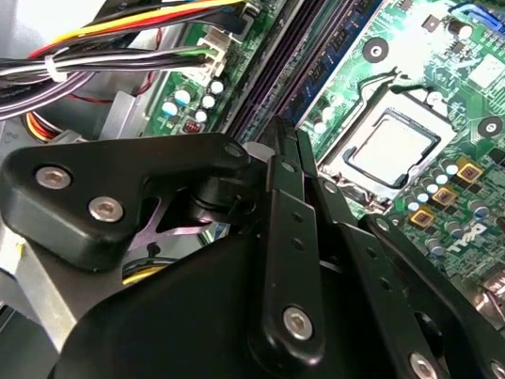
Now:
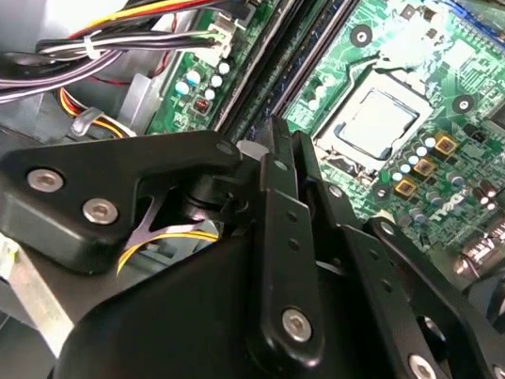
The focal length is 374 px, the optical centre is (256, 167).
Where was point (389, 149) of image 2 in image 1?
[405, 176]
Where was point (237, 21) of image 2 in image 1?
[231, 34]
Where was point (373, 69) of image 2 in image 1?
[389, 87]
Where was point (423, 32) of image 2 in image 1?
[447, 46]
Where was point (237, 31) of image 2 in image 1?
[232, 45]
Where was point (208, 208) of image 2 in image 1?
moved
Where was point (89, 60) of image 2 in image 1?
[55, 83]
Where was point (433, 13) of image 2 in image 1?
[462, 25]
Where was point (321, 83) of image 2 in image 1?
[328, 103]
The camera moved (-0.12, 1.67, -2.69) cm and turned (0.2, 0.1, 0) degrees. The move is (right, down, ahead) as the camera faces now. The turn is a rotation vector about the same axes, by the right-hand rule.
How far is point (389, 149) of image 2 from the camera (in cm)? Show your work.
Match in image 1: (405, 176)
Lens distortion: small
Corrected for the turn = (405, 176) rotated by (-0.2, -0.1, 0) degrees = (404, 177)
Shift in y = 177 - 149 = 28 px
Pixels from centre = 177 - 167 = 10 px
Depth = (focal length · move down - pixels from centre · move ahead) / shift = (374 · 1.67 - 10 · (-2.69)) / 28 = (624.58 - (-26.9)) / 28 = 651.48 / 28 = 23.3 cm
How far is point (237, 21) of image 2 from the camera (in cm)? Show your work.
Match in image 1: (231, 34)
Lens distortion: small
Corrected for the turn = (231, 34) rotated by (-0.2, -0.1, 0) degrees = (230, 35)
Shift in y = 35 - 21 = 14 px
Pixels from centre = 35 - 167 = -132 px
Depth = (focal length · move down - pixels from centre · move ahead) / shift = (374 · 1.67 - (-132) · (-2.69)) / 14 = (624.58 - 355.08) / 14 = 269.5 / 14 = 19.2 cm
